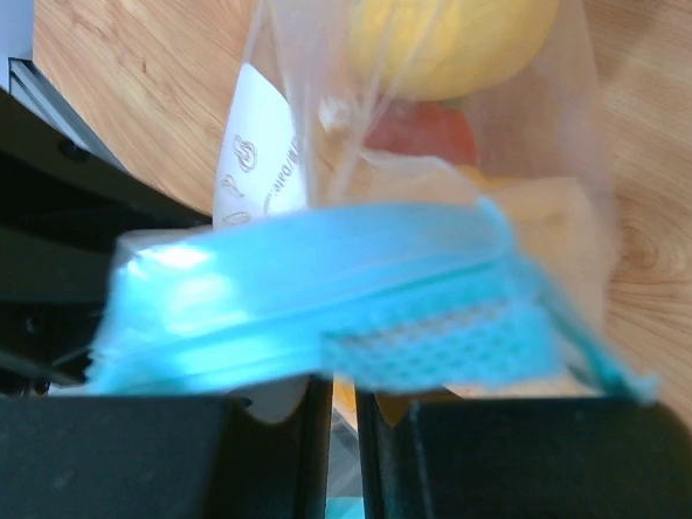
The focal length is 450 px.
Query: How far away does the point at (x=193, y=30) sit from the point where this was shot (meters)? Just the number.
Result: 0.284
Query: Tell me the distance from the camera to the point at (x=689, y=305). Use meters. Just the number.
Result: 0.142
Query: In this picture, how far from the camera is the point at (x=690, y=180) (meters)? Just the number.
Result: 0.137
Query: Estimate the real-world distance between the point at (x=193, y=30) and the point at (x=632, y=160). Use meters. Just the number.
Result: 0.260
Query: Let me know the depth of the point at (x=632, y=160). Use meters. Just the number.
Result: 0.145
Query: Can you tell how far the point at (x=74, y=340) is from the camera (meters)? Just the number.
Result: 0.146
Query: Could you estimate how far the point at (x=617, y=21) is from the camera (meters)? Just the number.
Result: 0.142
